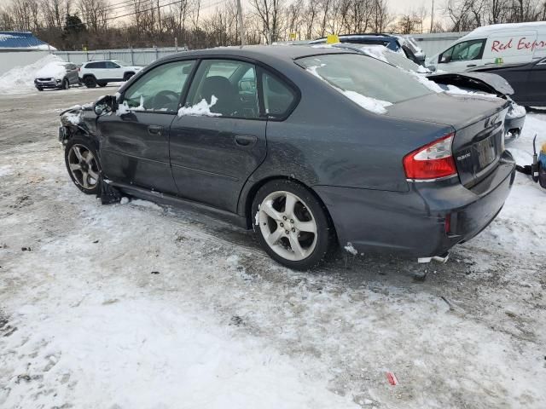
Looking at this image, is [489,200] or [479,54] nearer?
[489,200]

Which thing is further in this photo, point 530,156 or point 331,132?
point 530,156

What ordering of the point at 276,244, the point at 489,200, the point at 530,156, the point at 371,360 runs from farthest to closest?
the point at 530,156 > the point at 276,244 > the point at 489,200 > the point at 371,360

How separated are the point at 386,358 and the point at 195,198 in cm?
204

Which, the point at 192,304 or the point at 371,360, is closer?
the point at 371,360

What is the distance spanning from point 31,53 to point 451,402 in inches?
1509

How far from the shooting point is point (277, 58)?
322 cm

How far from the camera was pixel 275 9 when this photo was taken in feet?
179

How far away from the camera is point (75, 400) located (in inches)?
84.5

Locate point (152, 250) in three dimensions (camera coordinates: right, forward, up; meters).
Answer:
(-1.02, 3.71, -0.39)

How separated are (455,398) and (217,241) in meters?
2.29

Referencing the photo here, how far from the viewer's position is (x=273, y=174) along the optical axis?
3.09m

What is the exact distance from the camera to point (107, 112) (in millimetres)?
4363

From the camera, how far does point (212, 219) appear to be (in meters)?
4.05

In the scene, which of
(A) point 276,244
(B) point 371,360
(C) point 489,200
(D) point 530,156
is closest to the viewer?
(B) point 371,360

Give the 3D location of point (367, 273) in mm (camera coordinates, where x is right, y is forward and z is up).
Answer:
(699, 3248, -515)

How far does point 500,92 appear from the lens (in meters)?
6.40

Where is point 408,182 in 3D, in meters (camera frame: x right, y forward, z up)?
(0.79, 2.54, 0.13)

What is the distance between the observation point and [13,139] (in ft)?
28.7

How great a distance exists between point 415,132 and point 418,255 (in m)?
0.74

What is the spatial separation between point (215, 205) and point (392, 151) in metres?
1.58

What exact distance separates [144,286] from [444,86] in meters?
4.40

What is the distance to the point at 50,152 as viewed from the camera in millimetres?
7422
